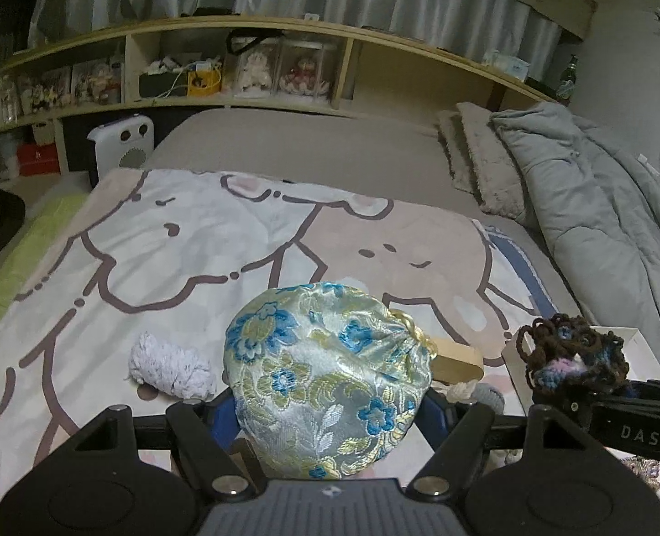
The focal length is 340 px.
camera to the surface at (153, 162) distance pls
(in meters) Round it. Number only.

0.61

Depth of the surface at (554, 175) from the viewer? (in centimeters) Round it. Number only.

63

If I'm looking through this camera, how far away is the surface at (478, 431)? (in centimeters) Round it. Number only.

8

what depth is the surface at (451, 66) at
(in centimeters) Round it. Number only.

110

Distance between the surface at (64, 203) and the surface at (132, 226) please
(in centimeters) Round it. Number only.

46

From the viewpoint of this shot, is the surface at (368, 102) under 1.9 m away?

Yes.

